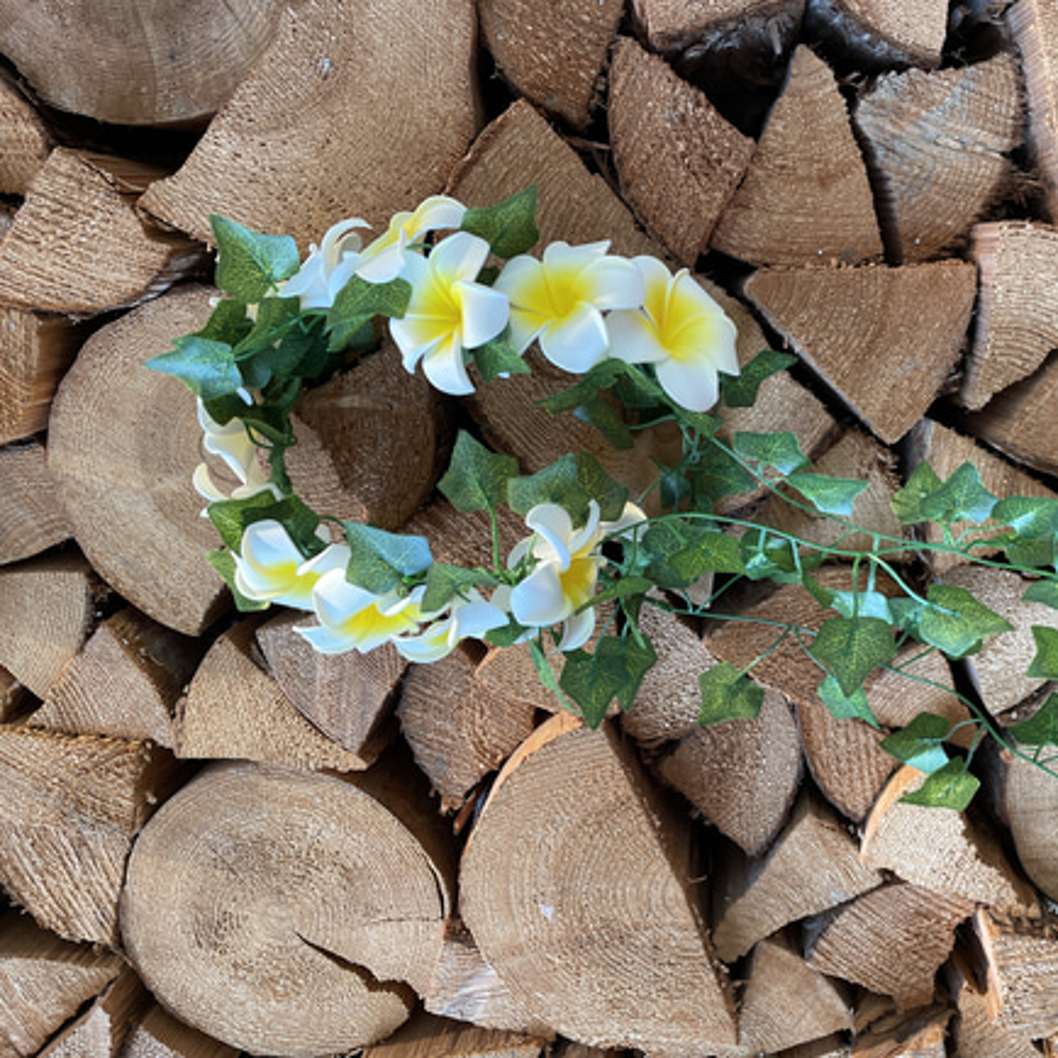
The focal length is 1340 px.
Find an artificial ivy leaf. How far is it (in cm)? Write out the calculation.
Pixel: (956, 620)
Opposite edges: (920, 613), (1010, 630)
Size in pixels = sqrt((1010 - 920)**2 + (630 - 613)**2) = 92 px
Actual size ~ 4.1 cm
Depth = focal length * actual size / size in pixels = 1340 * 4.1 / 92 = 59.7 cm
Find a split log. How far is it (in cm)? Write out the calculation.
Pixel: (137, 466)
Opposite edges: (120, 320), (164, 625)
Size in pixels = sqrt((164 - 120)**2 + (625 - 320)**2) = 308 px
Actual size ~ 15.9 cm
Depth = focal length * actual size / size in pixels = 1340 * 15.9 / 308 = 69.2 cm
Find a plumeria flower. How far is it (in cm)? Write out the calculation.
Pixel: (447, 310)
Opposite edges: (437, 388), (459, 232)
Size in pixels = sqrt((459 - 437)**2 + (388 - 232)**2) = 158 px
Actual size ~ 6.3 cm
Depth = focal length * actual size / size in pixels = 1340 * 6.3 / 158 = 53.4 cm
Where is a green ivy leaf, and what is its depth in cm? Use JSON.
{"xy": [1054, 727], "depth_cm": 64.3}
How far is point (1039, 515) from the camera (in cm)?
58.7
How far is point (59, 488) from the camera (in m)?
0.700
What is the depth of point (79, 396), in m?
0.685
